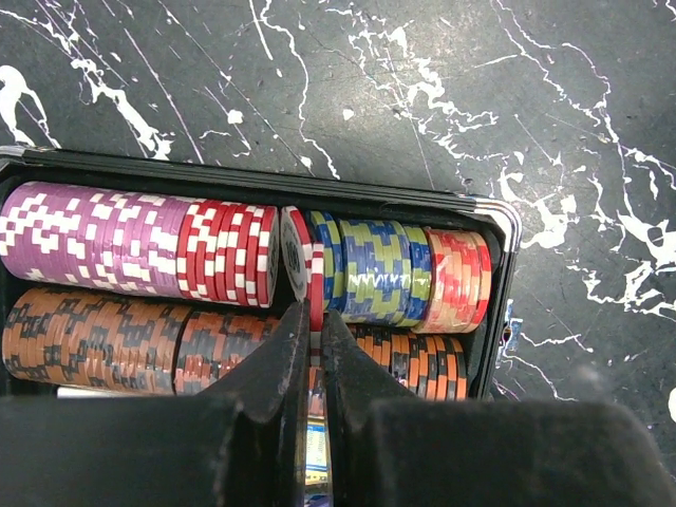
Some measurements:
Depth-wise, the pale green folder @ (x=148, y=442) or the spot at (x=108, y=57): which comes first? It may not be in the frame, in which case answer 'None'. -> None
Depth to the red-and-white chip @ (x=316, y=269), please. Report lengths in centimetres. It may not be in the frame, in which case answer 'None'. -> 13.1 centimetres
